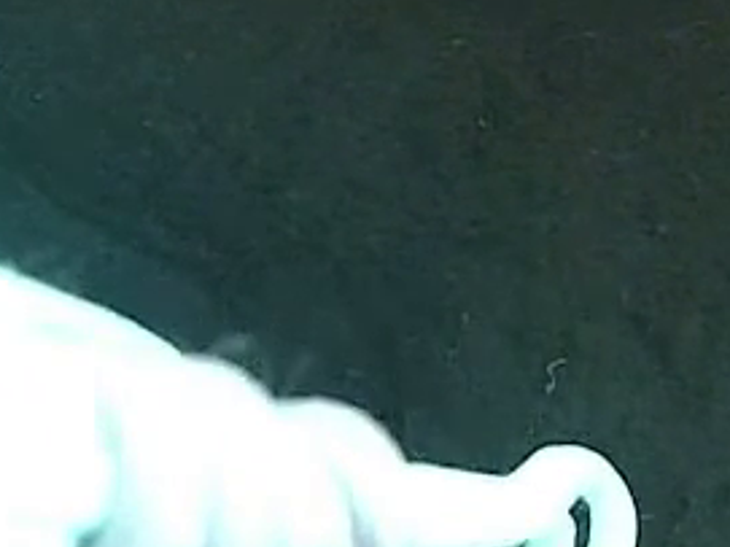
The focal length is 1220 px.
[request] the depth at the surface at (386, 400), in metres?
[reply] 0.273 m
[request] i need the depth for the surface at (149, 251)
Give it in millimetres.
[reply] 286 mm
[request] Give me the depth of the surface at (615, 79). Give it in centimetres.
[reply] 30.9 cm
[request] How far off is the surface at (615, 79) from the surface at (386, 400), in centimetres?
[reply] 10.1 cm
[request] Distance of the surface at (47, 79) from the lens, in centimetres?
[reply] 30.4 cm
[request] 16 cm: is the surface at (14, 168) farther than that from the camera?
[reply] Yes
